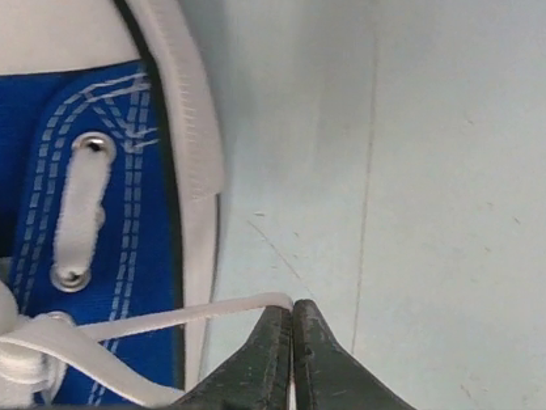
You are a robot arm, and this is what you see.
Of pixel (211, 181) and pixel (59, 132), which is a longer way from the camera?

pixel (211, 181)

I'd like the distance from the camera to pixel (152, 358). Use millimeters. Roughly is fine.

161 millimetres

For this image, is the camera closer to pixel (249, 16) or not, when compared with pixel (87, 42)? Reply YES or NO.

NO

